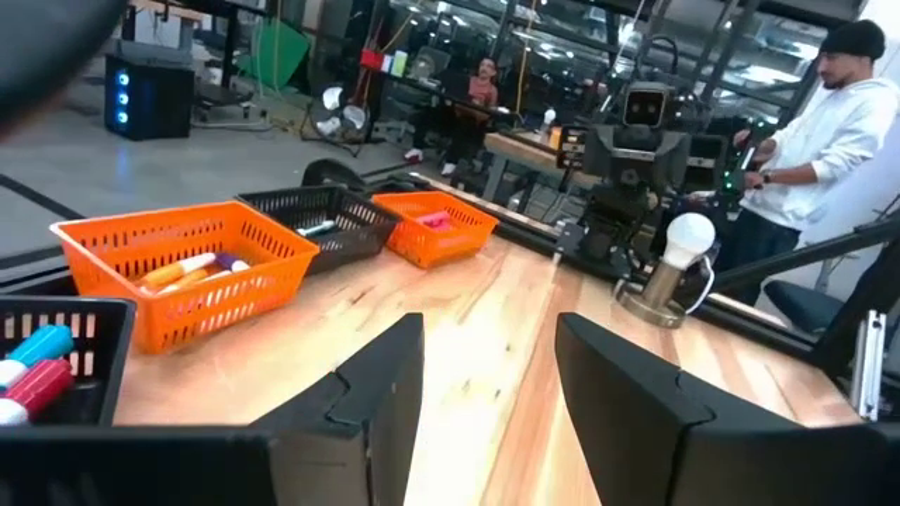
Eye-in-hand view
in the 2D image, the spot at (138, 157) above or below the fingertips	above
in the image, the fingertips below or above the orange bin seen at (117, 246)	below
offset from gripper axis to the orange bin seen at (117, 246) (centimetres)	26.8 left, 5.5 down
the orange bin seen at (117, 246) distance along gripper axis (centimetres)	22.9
